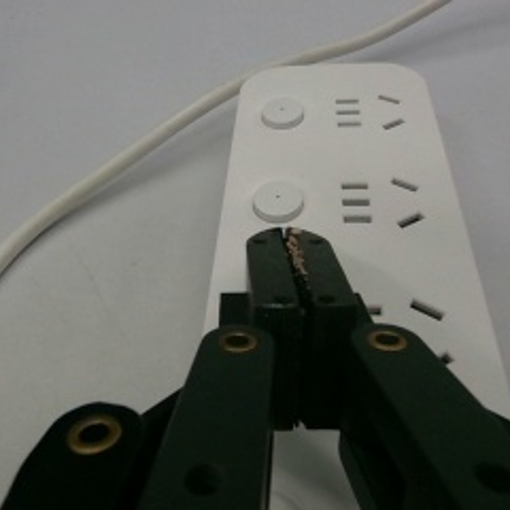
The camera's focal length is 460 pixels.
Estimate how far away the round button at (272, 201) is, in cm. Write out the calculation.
Actual span ≈ 1.4 cm
Edge pixels: (253, 201), (302, 201)
Span in the image = 302 − 253 = 49 px
Distance from the camera = focal length × actual span ÷ span in the image = 460 × 1.4 ÷ 49 = 13.1 cm
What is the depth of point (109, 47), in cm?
27.5
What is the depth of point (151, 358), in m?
0.139
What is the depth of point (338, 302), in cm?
7.7
